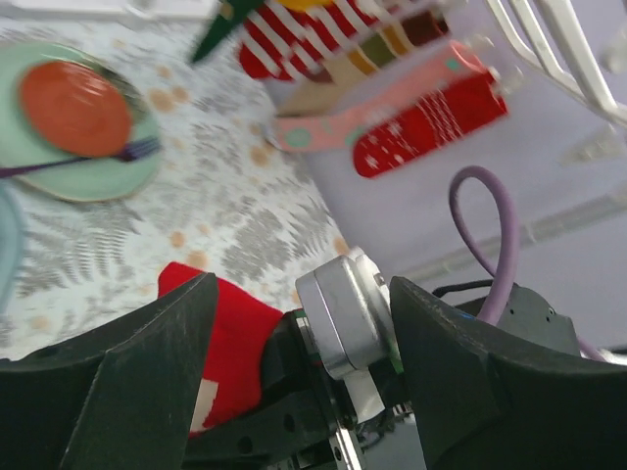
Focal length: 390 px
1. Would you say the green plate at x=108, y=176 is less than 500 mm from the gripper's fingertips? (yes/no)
yes
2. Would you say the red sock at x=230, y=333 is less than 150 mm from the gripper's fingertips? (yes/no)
yes
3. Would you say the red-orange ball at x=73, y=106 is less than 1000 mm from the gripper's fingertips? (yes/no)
yes
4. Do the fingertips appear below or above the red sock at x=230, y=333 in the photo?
above
